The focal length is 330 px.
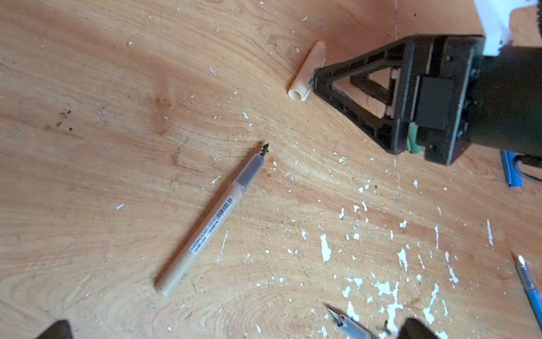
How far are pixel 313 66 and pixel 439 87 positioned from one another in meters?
0.126

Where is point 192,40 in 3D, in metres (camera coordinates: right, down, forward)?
(-0.059, -0.090, 0.236)

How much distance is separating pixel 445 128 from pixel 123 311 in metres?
0.208

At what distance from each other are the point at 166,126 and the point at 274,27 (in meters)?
0.129

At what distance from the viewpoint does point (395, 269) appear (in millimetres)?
330

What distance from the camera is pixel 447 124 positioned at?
192 mm

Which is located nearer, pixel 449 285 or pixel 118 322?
pixel 118 322

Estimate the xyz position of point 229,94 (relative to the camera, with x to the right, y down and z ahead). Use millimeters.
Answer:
(-33, -54, 249)

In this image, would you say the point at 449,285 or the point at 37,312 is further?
the point at 449,285

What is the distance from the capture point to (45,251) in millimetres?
174

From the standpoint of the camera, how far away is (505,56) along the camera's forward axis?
0.199 meters

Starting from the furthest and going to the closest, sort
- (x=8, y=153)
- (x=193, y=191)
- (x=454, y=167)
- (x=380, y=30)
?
1. (x=454, y=167)
2. (x=380, y=30)
3. (x=193, y=191)
4. (x=8, y=153)

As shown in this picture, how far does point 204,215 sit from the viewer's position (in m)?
0.229

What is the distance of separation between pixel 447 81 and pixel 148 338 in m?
0.220

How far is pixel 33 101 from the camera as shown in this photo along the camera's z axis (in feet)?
0.576

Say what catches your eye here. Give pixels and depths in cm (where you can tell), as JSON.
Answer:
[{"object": "blue pen", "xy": [534, 303], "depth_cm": 45.5}, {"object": "blue cap", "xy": [511, 172]}]

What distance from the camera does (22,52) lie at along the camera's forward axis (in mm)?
174

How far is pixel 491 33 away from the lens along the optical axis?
19.4cm
